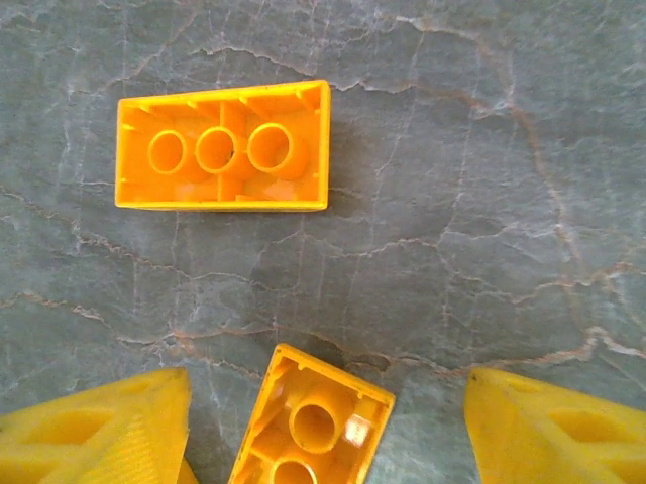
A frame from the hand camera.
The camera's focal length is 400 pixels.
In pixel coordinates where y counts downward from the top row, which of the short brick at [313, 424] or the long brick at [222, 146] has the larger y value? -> the short brick
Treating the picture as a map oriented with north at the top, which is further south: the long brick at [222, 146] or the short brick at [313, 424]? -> the short brick
